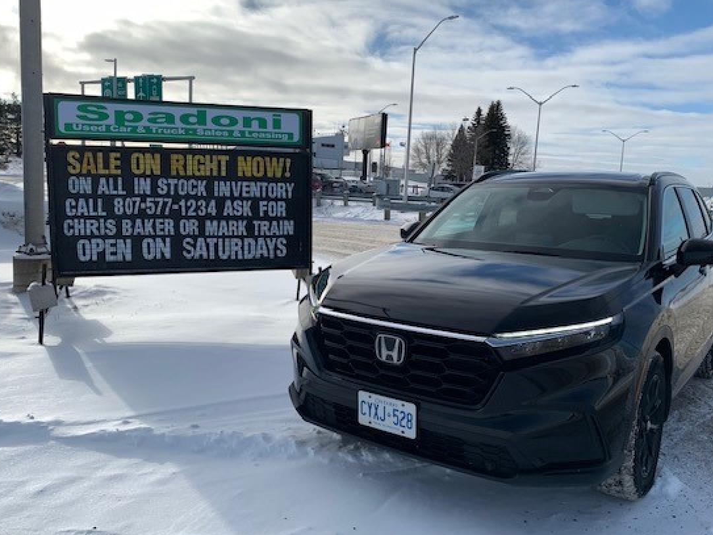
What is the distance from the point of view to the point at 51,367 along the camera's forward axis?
500cm

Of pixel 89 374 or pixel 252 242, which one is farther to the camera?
pixel 252 242

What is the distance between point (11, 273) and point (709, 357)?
8.55 m

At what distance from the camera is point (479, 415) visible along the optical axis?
281cm

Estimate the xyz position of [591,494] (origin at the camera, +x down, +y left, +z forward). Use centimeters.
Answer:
(126, -131, 349)

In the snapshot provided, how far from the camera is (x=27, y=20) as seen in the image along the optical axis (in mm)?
7427

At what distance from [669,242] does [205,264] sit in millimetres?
4216

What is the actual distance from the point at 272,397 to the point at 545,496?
203cm

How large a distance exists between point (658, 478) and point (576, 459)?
49.7 inches

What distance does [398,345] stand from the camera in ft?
9.94

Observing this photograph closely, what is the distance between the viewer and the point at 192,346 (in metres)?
5.64

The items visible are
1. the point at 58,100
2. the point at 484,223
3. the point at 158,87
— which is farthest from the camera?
the point at 158,87

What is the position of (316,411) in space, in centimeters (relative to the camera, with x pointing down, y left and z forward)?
(78, 22, 342)

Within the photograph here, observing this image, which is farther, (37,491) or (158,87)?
(158,87)

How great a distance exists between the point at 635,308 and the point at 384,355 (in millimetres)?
1271

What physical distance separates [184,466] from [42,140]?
561 centimetres

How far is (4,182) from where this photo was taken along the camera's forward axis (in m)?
18.4

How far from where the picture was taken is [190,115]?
6.14 m

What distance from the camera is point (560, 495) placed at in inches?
137

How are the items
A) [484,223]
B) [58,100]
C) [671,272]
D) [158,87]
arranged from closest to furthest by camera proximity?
1. [671,272]
2. [484,223]
3. [58,100]
4. [158,87]

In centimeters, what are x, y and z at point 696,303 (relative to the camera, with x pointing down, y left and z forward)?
(25, -235, 431)

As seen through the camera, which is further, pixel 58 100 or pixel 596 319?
pixel 58 100

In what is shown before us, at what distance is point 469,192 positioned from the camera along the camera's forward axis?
16.4 ft
